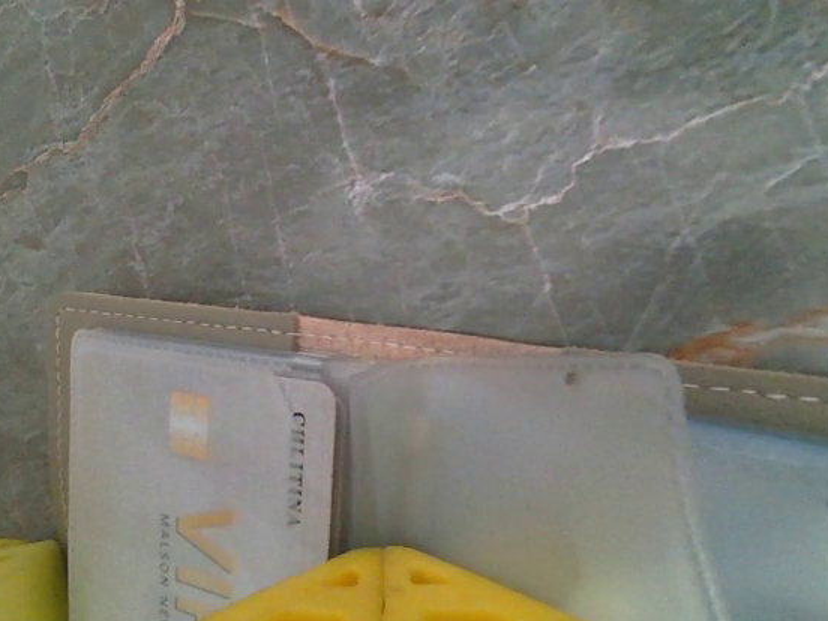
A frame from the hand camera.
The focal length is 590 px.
[INFO] L/R of the pale silvery credit card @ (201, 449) w.r.t. gripper: left
[INFO] the pale silvery credit card distance along gripper axis: 1.2 centimeters
[INFO] EE-frame vertical error the pale silvery credit card: up 1.6 centimeters
